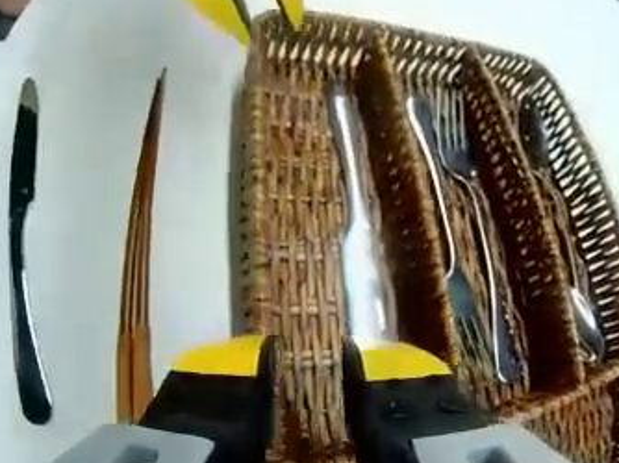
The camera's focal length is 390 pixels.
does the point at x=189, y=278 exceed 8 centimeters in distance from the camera Yes.
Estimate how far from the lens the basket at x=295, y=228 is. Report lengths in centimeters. 21.5 centimeters, roughly.
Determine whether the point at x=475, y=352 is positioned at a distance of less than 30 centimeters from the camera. Yes.
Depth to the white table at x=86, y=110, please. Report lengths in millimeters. 218 millimeters from the camera.
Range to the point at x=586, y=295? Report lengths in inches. About 9.2 inches from the camera.
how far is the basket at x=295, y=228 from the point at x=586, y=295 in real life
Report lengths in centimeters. They're about 21.7 centimeters apart.
